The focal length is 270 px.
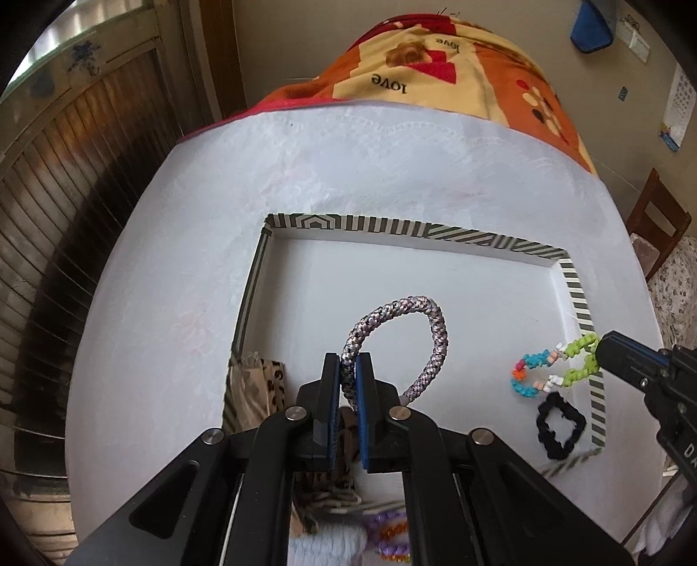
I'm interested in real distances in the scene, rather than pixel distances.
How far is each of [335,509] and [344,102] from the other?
41.7 centimetres

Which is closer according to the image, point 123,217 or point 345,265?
point 345,265

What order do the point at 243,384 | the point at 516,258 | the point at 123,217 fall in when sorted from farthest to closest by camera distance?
the point at 123,217
the point at 516,258
the point at 243,384

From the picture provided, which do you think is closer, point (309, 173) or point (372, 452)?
point (372, 452)

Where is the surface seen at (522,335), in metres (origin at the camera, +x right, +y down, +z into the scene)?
(0.169, 0.042, 0.219)

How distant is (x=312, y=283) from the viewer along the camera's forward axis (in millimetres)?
234

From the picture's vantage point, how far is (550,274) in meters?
0.256

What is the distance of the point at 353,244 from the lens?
0.255 metres

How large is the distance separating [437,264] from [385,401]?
0.188 m

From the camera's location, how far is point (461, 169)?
0.278 meters

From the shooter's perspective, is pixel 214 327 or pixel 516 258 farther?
pixel 516 258

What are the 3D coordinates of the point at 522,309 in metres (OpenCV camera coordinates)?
(0.178, 0.019, 0.232)

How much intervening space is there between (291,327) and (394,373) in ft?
0.298

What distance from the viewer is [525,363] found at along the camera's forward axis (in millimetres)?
185

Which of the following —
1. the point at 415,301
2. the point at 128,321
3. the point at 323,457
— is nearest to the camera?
the point at 323,457

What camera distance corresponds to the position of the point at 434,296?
0.234 m

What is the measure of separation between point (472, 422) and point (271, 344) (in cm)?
17.7

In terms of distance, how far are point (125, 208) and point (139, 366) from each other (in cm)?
32.8

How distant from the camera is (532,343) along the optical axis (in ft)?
0.707

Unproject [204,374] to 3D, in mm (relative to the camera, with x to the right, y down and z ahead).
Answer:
(-120, 69, 193)

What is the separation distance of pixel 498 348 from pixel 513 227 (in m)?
0.160

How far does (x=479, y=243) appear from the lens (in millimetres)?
243

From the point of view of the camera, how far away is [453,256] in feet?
0.839
